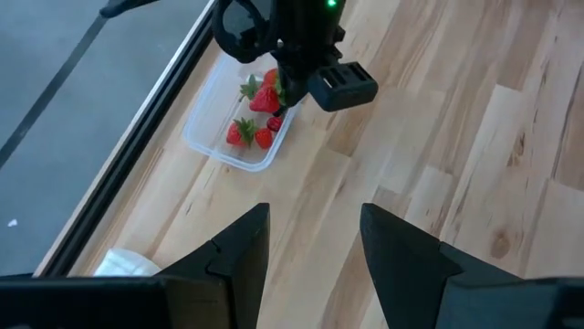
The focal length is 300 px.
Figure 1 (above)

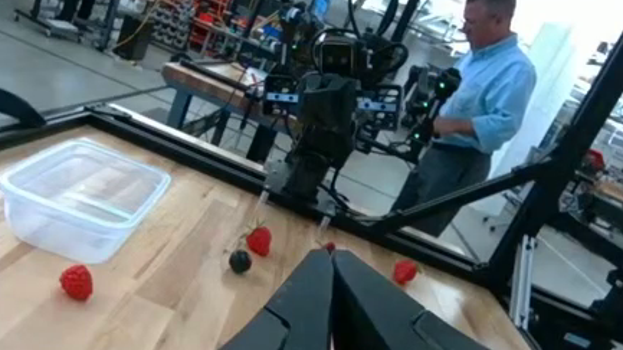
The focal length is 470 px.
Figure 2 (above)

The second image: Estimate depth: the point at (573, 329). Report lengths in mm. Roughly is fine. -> 833 mm.
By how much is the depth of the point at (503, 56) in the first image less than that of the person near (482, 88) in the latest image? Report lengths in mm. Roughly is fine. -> 1471 mm.
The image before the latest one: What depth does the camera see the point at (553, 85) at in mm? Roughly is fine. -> 393 mm.
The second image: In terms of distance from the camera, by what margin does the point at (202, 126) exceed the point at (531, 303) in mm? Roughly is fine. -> 1427 mm.
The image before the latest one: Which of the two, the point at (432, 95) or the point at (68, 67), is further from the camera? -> The point at (68, 67).
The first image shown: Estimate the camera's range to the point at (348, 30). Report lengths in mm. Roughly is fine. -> 451 mm.
